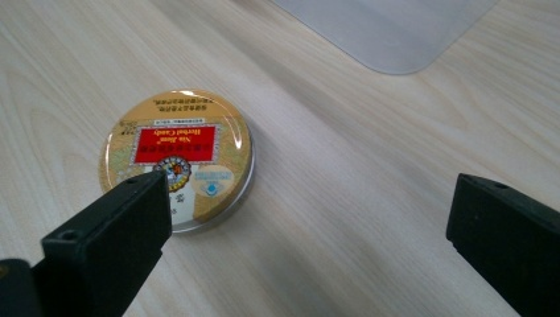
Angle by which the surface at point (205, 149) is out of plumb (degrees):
89°
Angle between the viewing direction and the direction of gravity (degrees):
24°
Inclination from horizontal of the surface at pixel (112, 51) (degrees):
0°
